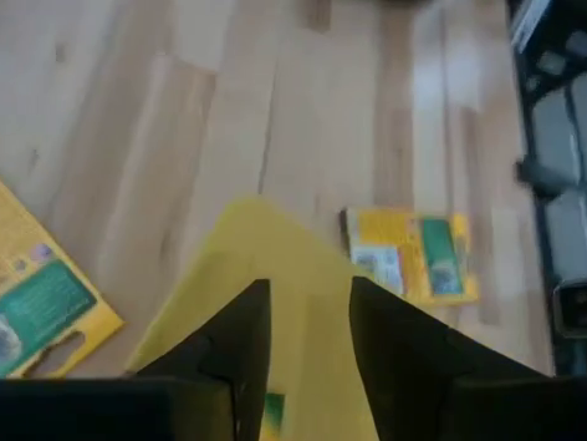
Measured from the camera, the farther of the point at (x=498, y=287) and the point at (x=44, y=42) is the point at (x=498, y=287).
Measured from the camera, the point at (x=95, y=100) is 25 cm away.
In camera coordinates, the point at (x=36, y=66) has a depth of 24 cm.
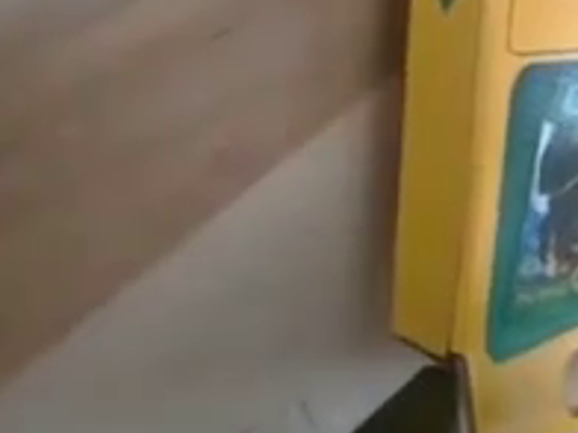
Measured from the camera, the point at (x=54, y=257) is 9 cm away.
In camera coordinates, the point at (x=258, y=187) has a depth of 10 cm.
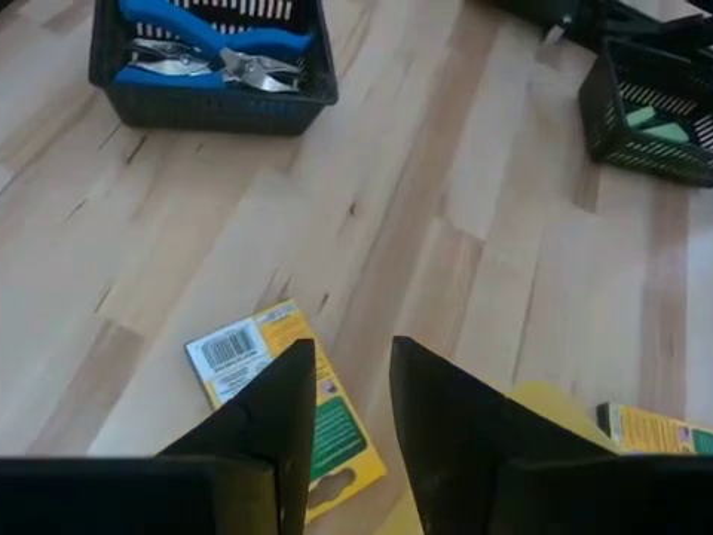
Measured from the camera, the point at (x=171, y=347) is 27 cm away.
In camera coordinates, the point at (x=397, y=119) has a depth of 41 cm.
